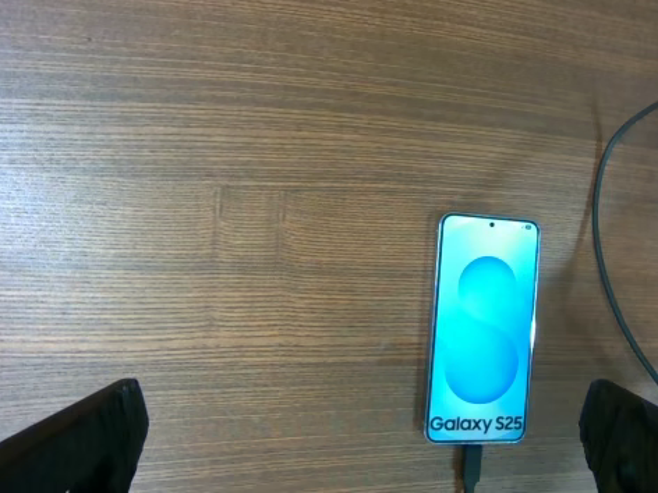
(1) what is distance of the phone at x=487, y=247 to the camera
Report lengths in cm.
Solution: 29.1 cm
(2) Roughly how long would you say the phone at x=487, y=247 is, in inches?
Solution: 5.7 in
